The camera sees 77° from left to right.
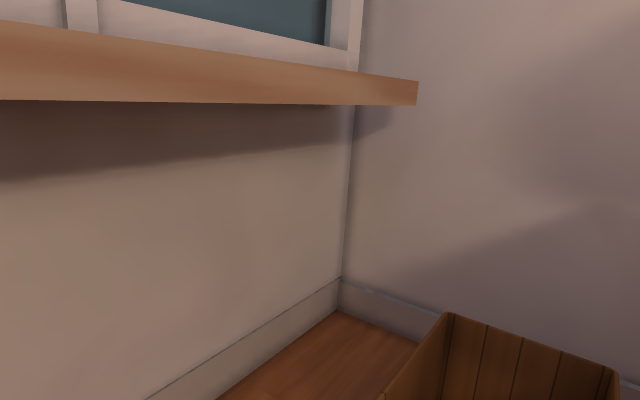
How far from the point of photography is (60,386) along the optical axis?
555 millimetres

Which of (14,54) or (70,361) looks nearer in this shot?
(14,54)

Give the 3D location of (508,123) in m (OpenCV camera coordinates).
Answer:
(0.400, -0.162, 0.856)

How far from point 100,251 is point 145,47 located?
34.0cm

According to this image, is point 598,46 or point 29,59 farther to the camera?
point 598,46

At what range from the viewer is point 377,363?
96.3 cm

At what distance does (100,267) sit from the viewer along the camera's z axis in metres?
0.569

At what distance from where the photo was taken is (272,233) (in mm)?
876

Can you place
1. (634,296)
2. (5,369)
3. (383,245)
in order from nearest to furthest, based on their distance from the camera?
(5,369) → (634,296) → (383,245)

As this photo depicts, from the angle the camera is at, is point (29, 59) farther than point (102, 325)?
No

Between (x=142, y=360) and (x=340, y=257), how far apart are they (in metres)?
0.616

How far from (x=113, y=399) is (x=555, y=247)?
871 millimetres

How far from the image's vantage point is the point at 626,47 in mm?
724

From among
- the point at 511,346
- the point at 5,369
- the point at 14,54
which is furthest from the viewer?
the point at 511,346

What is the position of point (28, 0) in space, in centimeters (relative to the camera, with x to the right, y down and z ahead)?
(-27.0, -18.5, 37.4)

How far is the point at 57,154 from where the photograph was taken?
0.494 meters

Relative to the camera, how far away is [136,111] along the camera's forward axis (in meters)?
0.566

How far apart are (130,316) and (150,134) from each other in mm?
282

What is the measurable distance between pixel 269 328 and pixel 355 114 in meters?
0.575

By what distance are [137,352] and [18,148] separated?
1.185 feet

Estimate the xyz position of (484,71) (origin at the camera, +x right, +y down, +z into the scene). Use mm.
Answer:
(352, -275, 864)

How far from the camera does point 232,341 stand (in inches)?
32.99

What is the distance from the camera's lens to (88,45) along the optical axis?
0.304m
